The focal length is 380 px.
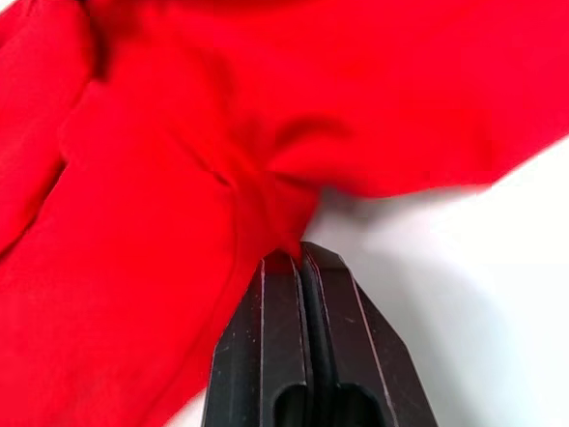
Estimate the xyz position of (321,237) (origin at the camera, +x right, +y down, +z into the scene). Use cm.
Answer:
(0.9, 0.6, 9.6)

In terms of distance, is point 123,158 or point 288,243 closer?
point 288,243

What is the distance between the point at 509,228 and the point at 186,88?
105mm

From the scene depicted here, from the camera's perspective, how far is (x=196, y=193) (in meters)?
0.118

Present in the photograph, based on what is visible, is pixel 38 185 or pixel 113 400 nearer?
pixel 113 400

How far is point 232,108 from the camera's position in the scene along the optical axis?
0.113 m

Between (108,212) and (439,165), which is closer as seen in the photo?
(439,165)

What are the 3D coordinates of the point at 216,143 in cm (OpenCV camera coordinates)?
(-2.1, -2.1, 11.5)

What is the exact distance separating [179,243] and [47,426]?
0.227 feet

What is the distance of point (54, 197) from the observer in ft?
0.460

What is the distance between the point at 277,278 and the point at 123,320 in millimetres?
66

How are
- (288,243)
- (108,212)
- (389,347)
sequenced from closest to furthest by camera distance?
(389,347)
(288,243)
(108,212)

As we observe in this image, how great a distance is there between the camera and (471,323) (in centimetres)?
8.3

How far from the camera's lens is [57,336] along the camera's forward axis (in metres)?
0.121

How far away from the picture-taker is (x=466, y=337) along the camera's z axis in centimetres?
8.3

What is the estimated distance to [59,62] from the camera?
0.152m

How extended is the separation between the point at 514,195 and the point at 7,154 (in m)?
0.182

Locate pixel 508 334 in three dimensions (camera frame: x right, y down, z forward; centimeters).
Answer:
(4.7, 2.6, 8.0)

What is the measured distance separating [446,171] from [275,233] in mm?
42

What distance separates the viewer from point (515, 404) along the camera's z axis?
0.076 meters

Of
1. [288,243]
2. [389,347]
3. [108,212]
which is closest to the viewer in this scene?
[389,347]

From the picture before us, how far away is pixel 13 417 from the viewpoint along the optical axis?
4.62 inches

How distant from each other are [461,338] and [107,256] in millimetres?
107
